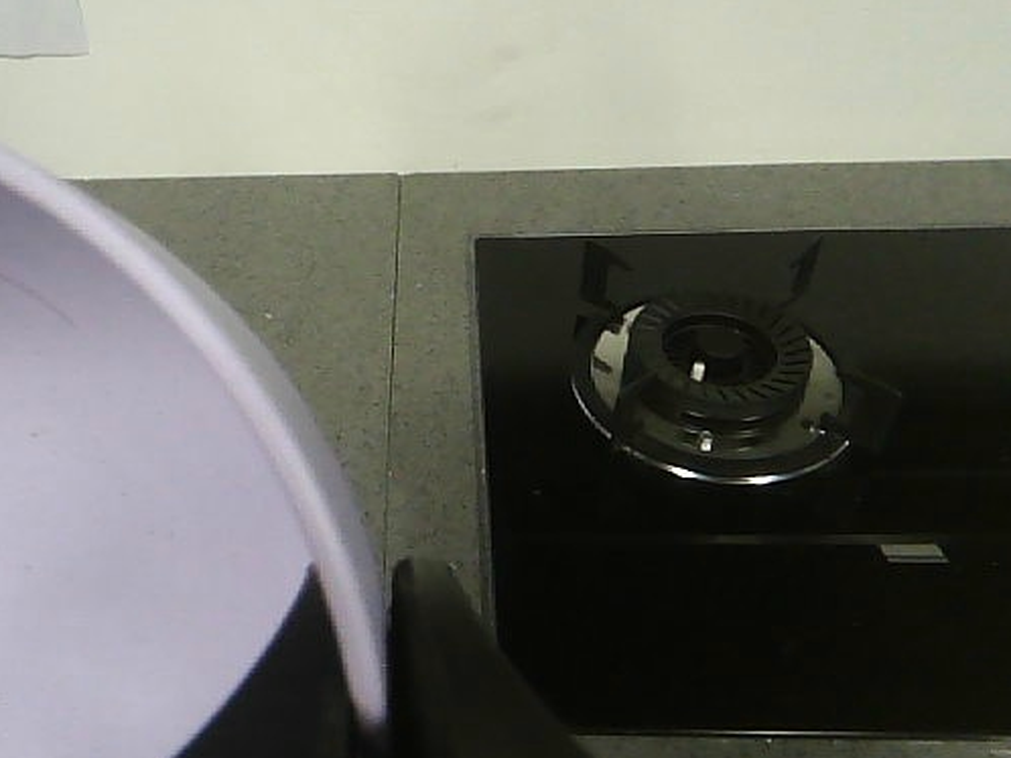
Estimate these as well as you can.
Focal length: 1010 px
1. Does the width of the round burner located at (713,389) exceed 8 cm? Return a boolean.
True
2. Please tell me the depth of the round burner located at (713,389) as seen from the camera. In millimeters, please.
582 mm
